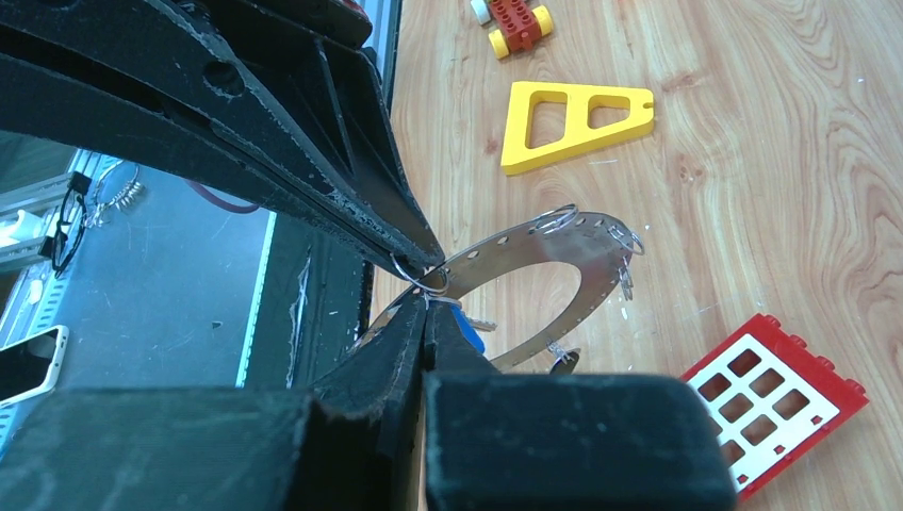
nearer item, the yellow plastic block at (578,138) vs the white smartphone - The yellow plastic block
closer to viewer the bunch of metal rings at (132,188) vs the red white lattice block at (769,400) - The red white lattice block
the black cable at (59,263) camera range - 24.6 inches
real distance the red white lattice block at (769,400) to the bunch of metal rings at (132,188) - 29.7 inches
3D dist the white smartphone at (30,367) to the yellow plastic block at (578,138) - 26.5 inches
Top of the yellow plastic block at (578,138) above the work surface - 0.6 inches
